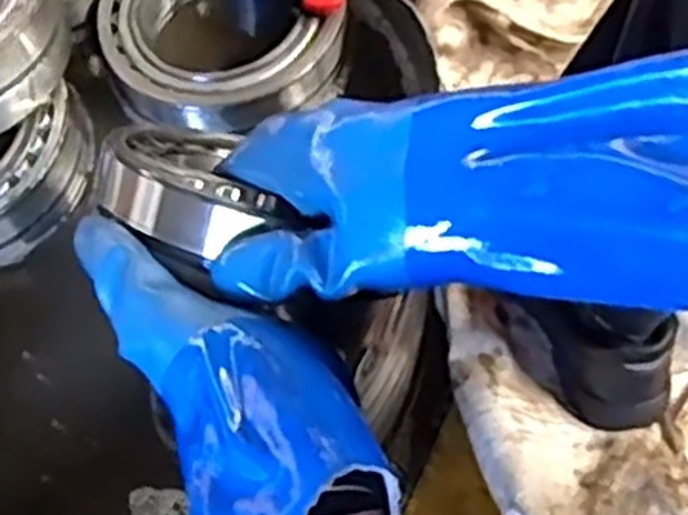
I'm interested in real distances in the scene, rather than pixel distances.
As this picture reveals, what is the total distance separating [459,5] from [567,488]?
0.46 metres

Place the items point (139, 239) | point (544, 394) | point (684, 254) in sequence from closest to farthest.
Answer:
point (684, 254) → point (139, 239) → point (544, 394)

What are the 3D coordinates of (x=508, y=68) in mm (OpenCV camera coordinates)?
(156, -182, 995)

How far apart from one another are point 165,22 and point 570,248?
1.285ft

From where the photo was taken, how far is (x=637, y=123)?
36.0 centimetres

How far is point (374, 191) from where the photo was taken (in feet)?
1.26

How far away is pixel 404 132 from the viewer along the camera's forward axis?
1.253ft

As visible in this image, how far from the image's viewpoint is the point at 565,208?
0.35m

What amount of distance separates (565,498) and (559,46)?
0.45 m

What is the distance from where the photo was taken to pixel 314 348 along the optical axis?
40.0 cm

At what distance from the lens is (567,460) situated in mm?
849

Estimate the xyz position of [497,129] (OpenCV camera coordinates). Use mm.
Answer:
(55, -46, 371)

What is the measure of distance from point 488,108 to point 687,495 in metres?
0.55

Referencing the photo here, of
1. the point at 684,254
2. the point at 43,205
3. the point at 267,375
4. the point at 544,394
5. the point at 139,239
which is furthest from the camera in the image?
the point at 544,394

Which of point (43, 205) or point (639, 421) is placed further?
point (639, 421)

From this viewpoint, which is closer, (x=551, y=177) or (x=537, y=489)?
(x=551, y=177)

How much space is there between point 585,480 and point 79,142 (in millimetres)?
500

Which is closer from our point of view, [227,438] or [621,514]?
[227,438]

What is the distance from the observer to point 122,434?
554 mm

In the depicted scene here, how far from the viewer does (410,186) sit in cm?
38.0

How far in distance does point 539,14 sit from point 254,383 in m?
0.75

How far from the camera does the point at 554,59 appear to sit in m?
1.01

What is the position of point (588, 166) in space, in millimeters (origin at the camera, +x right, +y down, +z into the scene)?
(82, -30, 352)
